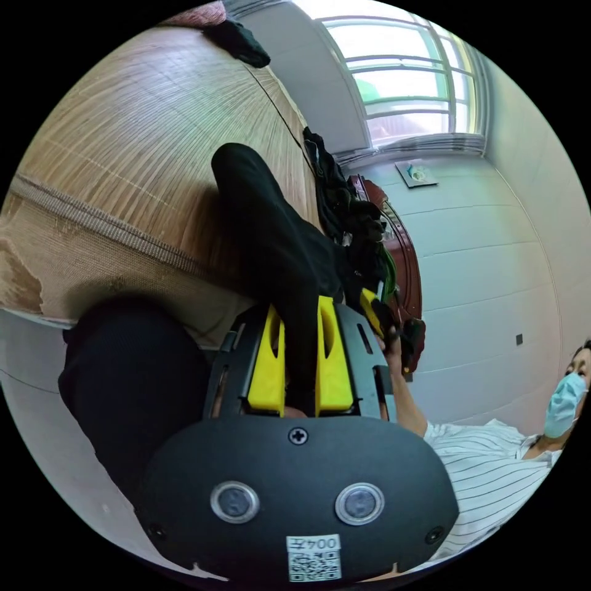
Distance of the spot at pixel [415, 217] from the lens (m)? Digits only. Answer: 3.090
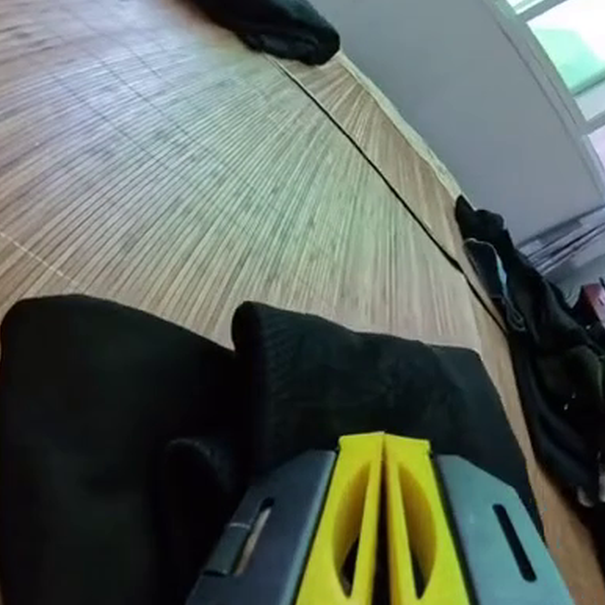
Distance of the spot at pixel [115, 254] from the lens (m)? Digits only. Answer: 0.452
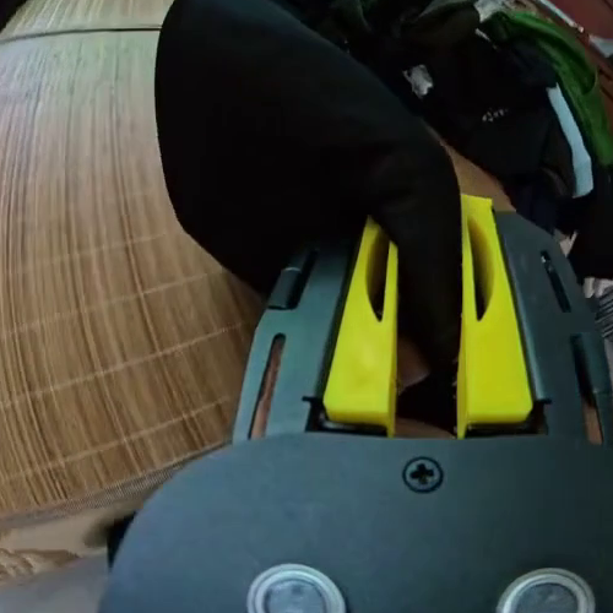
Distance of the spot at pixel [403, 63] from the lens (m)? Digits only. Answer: 1.045
